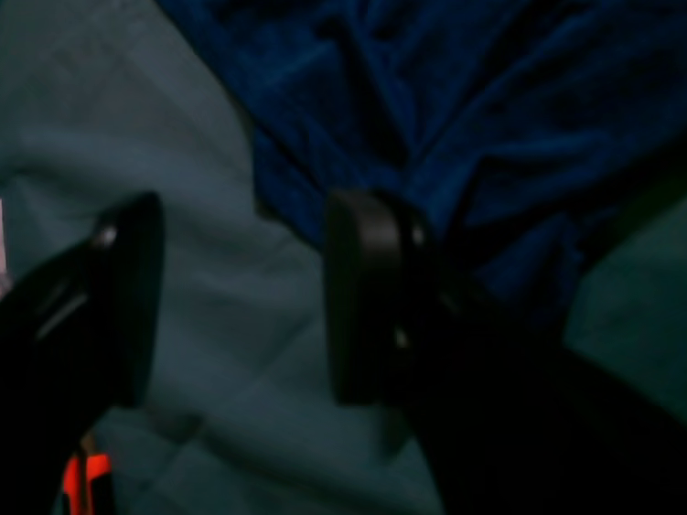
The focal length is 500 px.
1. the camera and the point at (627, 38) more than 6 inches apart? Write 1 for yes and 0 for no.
1
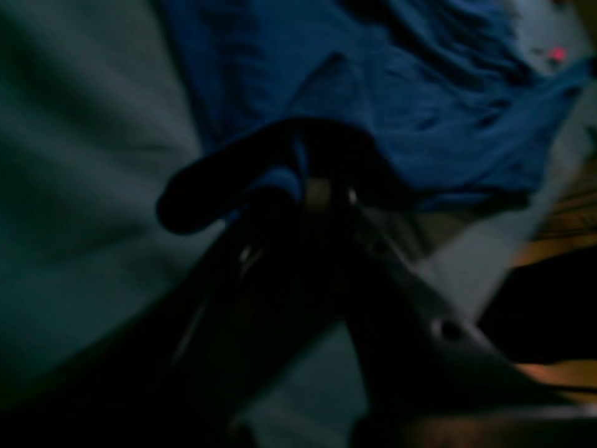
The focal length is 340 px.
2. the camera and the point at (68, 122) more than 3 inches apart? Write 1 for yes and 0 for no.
1
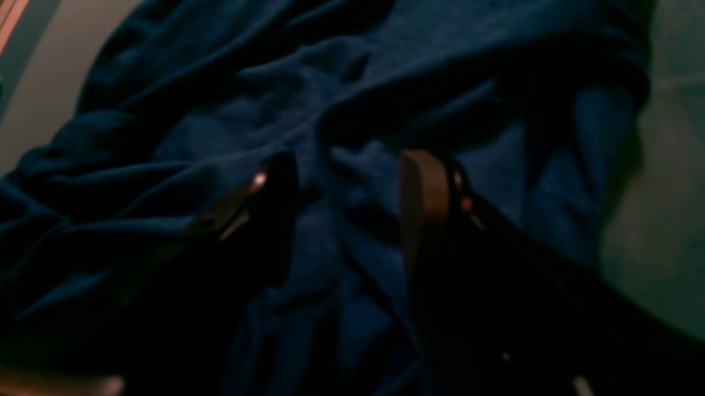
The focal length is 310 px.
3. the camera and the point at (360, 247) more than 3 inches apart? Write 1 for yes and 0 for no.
1
